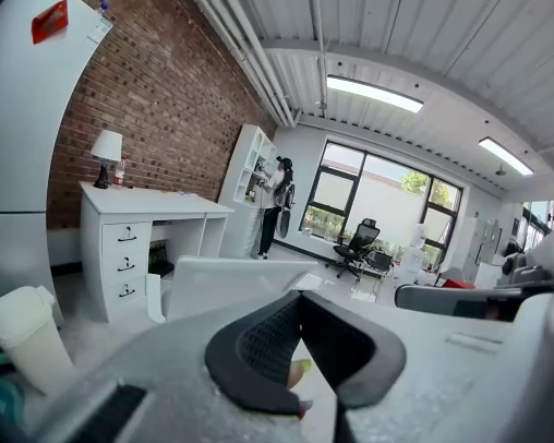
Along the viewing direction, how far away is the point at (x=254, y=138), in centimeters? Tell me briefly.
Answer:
In camera coordinates, the point at (x=254, y=138) has a depth of 222.4 centimeters.
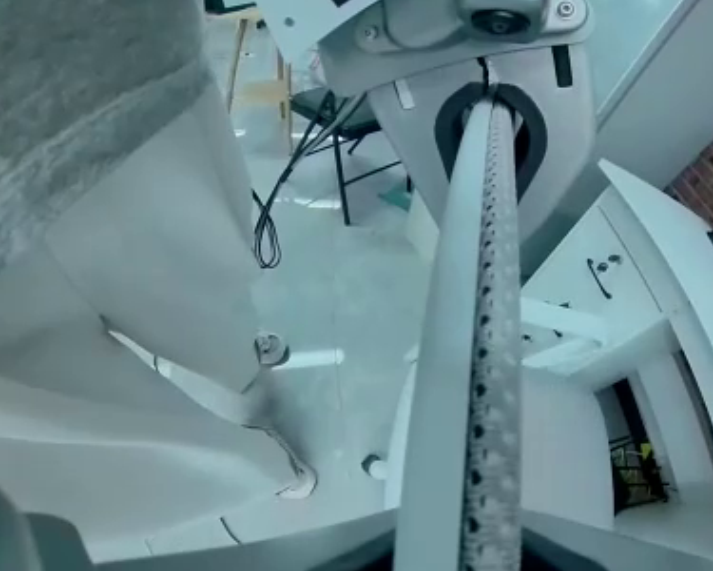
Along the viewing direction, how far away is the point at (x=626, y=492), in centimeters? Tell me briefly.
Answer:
In camera coordinates, the point at (x=626, y=492) has a depth of 54.5 centimeters.
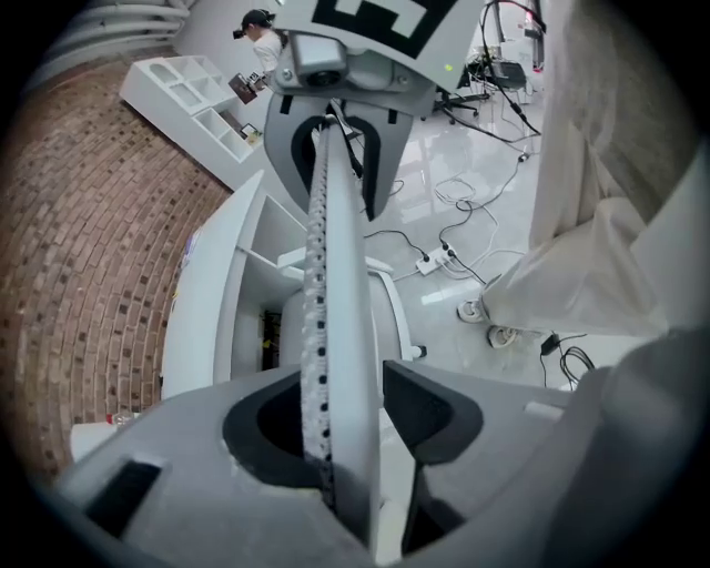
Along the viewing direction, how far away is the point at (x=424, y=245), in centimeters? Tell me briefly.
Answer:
In camera coordinates, the point at (x=424, y=245) has a depth of 94.1 centimeters.
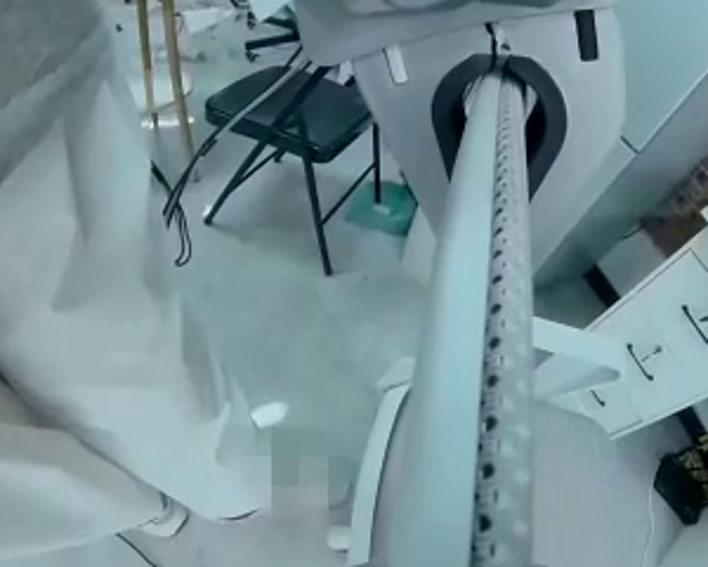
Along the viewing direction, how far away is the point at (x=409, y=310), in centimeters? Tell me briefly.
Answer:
In camera coordinates, the point at (x=409, y=310) has a depth of 111.0 centimeters.
